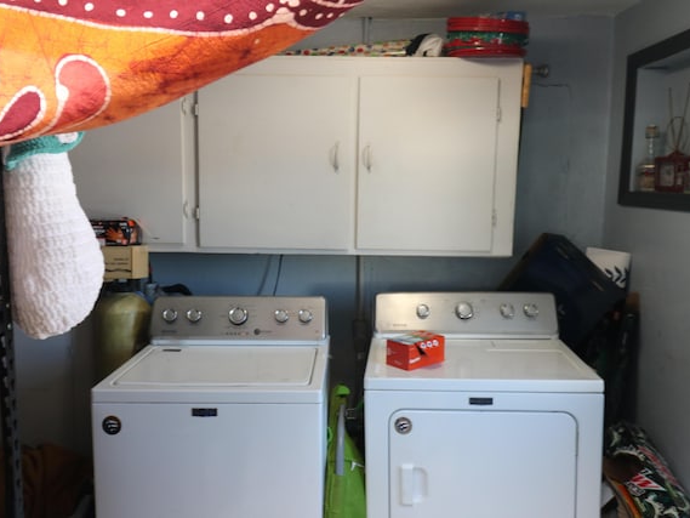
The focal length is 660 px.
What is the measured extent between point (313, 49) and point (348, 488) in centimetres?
167

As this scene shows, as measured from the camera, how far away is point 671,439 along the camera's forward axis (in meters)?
2.22

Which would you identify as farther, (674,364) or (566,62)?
(566,62)

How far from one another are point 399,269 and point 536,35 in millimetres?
1115

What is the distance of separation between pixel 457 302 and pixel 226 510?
1101 mm

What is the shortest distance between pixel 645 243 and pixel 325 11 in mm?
2088

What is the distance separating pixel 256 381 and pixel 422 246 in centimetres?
84

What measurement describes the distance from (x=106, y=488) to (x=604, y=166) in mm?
2243

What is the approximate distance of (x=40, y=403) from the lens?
2.91m

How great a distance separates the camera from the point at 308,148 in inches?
95.8

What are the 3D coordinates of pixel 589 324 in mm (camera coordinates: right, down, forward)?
(924, 247, 2507)

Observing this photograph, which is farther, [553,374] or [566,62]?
[566,62]

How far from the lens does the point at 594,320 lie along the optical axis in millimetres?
2497

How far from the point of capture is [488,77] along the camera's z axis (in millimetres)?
2381

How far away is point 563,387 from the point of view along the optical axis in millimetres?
1996

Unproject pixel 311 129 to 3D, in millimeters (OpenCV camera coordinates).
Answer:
(-125, -476, 2424)

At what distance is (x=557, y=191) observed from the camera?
2798 mm

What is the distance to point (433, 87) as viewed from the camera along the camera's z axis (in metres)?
2.39

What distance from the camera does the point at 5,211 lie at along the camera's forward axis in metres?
1.00

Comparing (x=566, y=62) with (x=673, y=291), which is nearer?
(x=673, y=291)

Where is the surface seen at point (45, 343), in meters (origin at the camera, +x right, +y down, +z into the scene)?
(-1.31, 0.37, 2.87)
